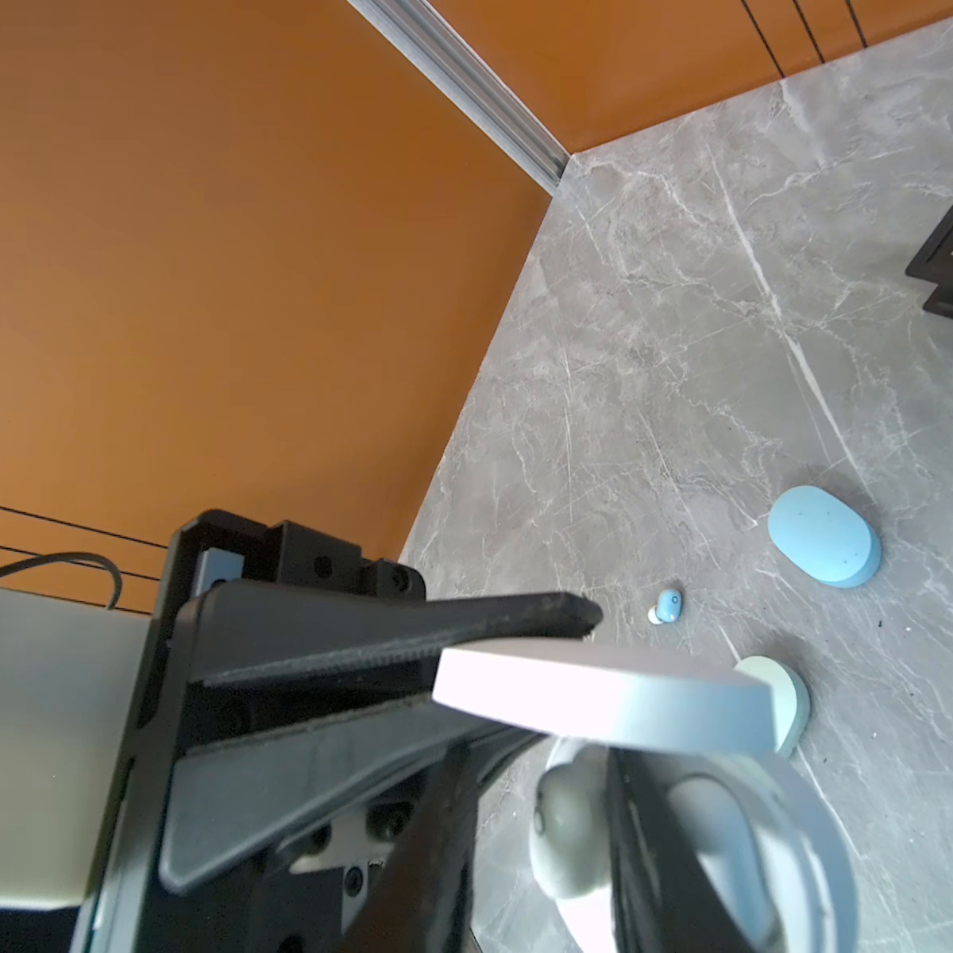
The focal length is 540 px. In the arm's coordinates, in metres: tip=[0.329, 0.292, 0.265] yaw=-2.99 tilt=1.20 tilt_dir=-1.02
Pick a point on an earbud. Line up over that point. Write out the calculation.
Earbud: at (565, 824)
Where the gripper would land: (929, 796)
Offset right in the image ~ 0.007 m (as if seen from straight overhead; perspective puts the point's pixel left of the landing spot)
Offset up in the image ~ -0.008 m
Image right, in the arm's axes = (cos(yaw), sin(yaw)) = (cos(-2.99), sin(-2.99)) = (-0.989, -0.151)
Image up, in the arm's axes = (-sin(yaw), cos(yaw)) = (0.151, -0.989)
Move = offset right * image right + offset up * image up = 0.007 * (-0.989, -0.151) + (-0.008) * (0.151, -0.989) = (-0.008, 0.007) m
Goal = tip + move = (0.329, 0.292) + (-0.008, 0.007) = (0.321, 0.299) m
Distance to move = sqrt((-0.008)**2 + 0.007**2) = 0.011 m
Lined up before moving (within 0.02 m)? 0.011 < 0.02, so yes
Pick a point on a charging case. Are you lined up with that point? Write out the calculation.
Charging case: at (622, 701)
Where the gripper would land: (929, 796)
Offset right in the image ~ 0.035 m (as if seen from straight overhead; perspective puts the point's pixel left of the landing spot)
Offset up in the image ~ 0.004 m
Image right, in the arm's axes = (cos(yaw), sin(yaw)) = (cos(-2.99), sin(-2.99)) = (-0.989, -0.151)
Image up, in the arm's axes = (-sin(yaw), cos(yaw)) = (0.151, -0.989)
Move = offset right * image right + offset up * image up = 0.035 * (-0.989, -0.151) + 0.004 * (0.151, -0.989) = (-0.034, -0.009) m
Goal = tip + move = (0.329, 0.292) + (-0.034, -0.009) = (0.295, 0.283) m
Distance to move = sqrt((-0.034)**2 + (-0.009)**2) = 0.035 m
Lined up (within 0.02 m)? 0.035 >= 0.02, so no
